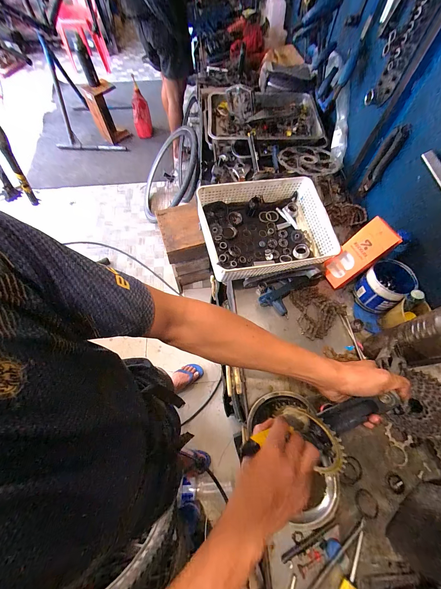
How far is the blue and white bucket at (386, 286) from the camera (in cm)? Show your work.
Edges: (358, 304), (408, 267)
Physical size ≈ 15.6 cm
Size in pixels = √((408 - 358)² + (304 - 267)²) = 62 px
Focal length ≈ 230 px
Distance from the camera = focal length × physical size / size in pixels = 230 × 15.6 / 62 = 57.9 cm
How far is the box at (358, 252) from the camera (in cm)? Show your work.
Edges: (325, 278), (391, 227)
Physical size ≈ 20.4 cm
Size in pixels = √((391 - 325)² + (278 - 227)²) = 83 px
Distance from the camera = focal length × physical size / size in pixels = 230 × 20.4 / 83 = 56.5 cm
